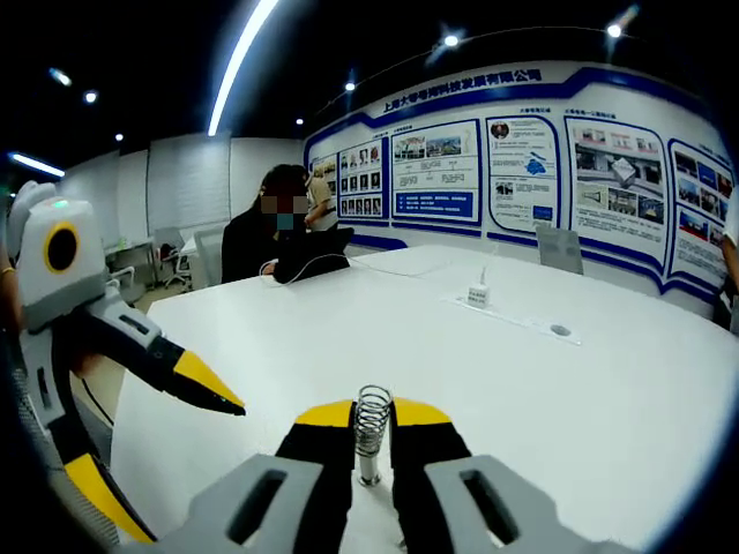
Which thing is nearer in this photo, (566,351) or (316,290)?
(566,351)

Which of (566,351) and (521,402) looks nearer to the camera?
(521,402)

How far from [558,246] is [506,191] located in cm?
96.6

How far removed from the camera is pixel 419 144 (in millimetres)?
2325

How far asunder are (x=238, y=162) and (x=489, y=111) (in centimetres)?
415.9

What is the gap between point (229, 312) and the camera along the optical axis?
1.354ft

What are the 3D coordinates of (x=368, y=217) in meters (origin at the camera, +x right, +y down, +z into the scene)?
(-0.065, -0.935, 3.256)

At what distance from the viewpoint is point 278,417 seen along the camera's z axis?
0.190 metres

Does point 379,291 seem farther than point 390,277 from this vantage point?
No

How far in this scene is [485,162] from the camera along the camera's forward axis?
6.067 ft

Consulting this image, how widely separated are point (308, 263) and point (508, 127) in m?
2.118

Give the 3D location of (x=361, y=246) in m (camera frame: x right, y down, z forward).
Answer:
(-0.171, -0.574, 3.537)

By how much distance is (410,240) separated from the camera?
2.807 metres

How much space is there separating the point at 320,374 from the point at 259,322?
0.182 m

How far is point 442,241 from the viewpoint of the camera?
2471 mm

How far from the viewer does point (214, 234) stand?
42.90 inches

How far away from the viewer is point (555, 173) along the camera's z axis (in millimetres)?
1387

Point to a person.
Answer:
(275, 238)

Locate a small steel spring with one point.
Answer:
[371,418]

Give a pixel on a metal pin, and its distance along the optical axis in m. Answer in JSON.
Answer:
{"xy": [367, 470], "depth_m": 0.124}
